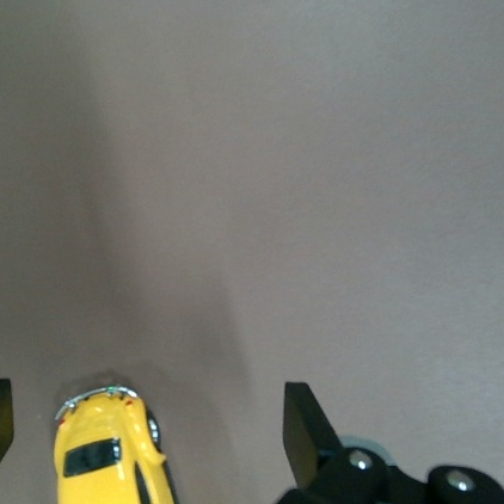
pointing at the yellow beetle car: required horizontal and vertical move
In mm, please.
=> left by 19mm, then down by 40mm
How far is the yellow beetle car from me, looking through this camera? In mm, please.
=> ~189mm
